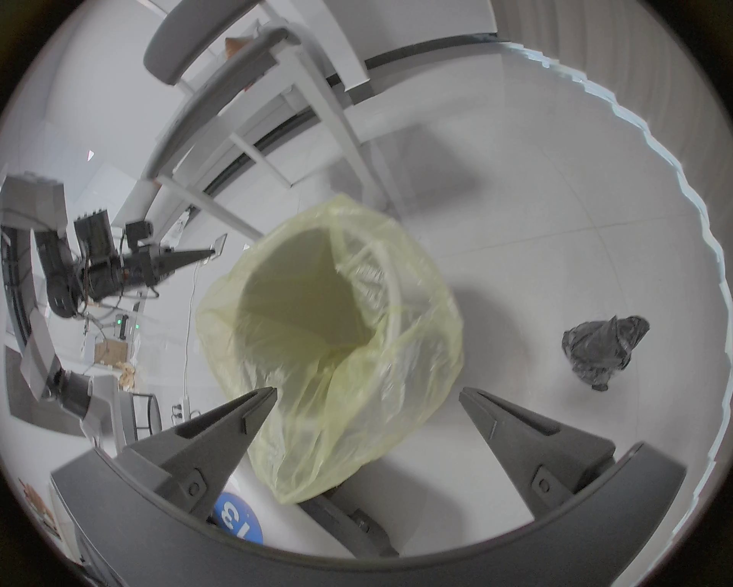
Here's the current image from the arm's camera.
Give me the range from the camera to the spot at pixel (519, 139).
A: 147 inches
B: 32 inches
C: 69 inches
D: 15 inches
D: 15 inches
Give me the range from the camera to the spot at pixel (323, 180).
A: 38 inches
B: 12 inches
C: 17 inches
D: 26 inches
D: 26 inches
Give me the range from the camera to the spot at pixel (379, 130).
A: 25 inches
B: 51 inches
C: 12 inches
A: 25 inches
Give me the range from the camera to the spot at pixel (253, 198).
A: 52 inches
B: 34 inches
B: 34 inches
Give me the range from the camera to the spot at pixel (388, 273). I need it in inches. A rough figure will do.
6 inches
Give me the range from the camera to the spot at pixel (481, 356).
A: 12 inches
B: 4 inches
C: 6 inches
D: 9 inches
A: 12 inches
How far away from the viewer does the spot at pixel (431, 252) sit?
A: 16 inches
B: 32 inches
A: 16 inches
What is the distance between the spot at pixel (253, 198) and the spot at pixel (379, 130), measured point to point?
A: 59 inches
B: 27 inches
B: 27 inches
